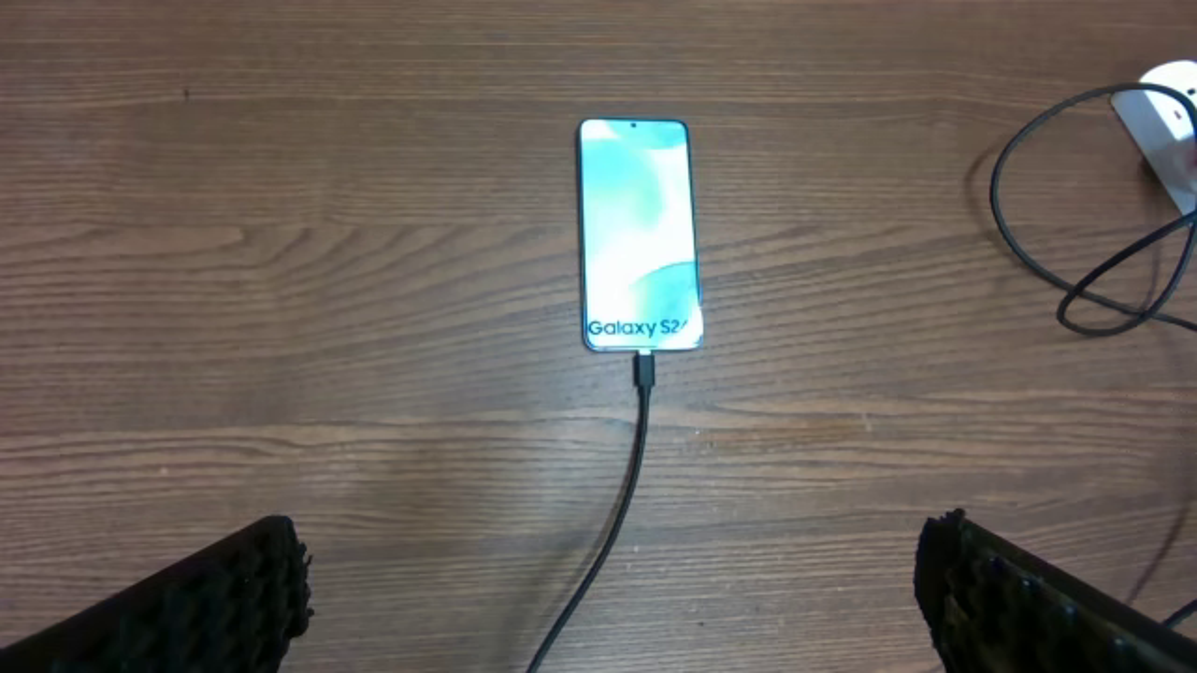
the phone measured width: 7.4 cm
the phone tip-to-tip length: 15.6 cm
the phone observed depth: 38.7 cm
